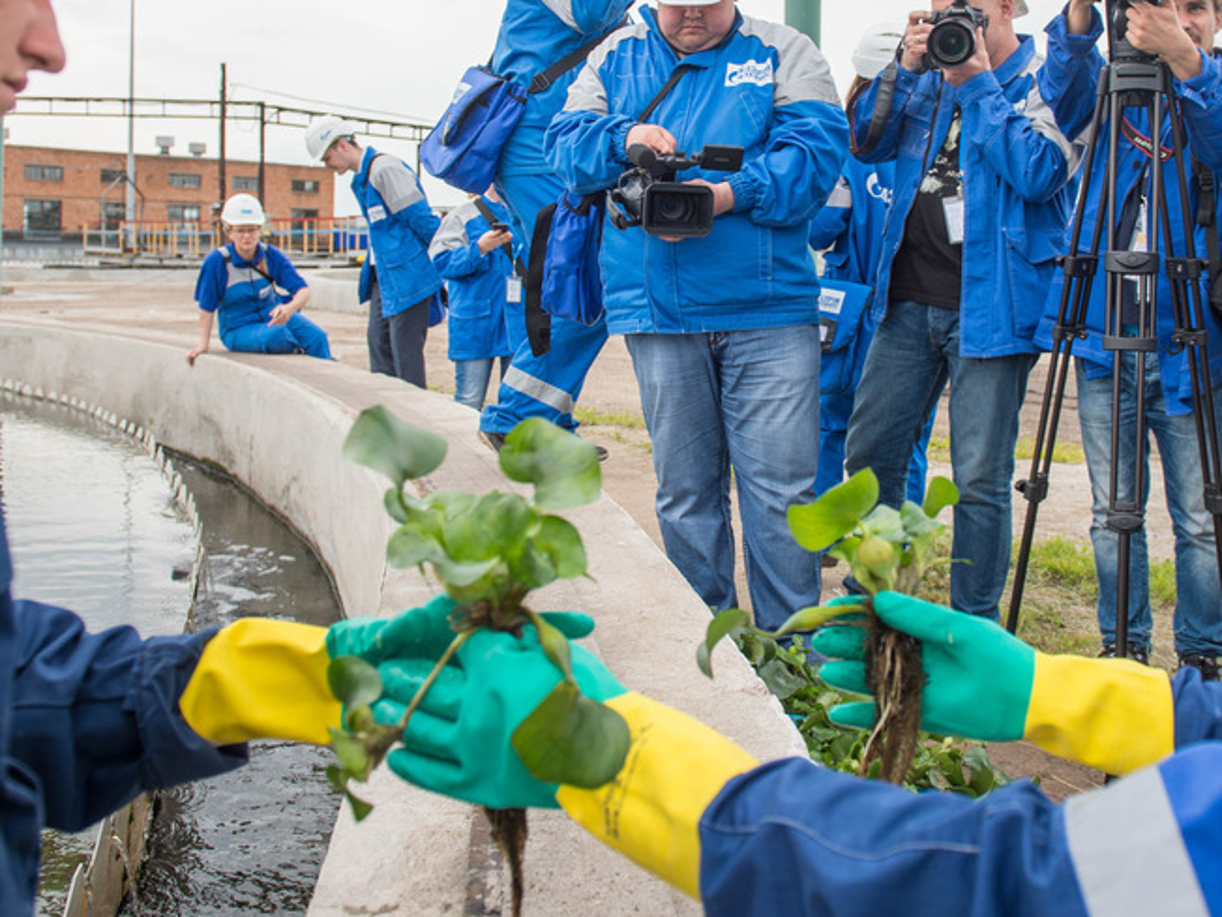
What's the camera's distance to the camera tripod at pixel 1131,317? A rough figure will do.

350 centimetres

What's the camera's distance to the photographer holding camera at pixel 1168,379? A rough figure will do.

366 centimetres

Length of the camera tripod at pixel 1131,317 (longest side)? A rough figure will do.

149 centimetres

